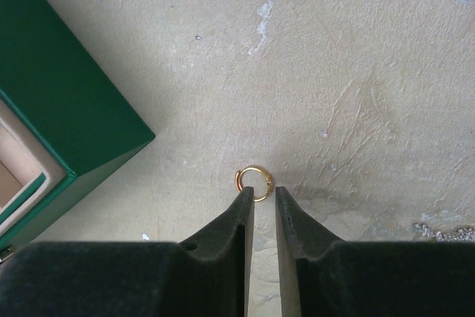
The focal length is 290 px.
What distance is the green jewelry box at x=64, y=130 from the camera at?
4.9 inches
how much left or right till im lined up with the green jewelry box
left by 3.4 inches
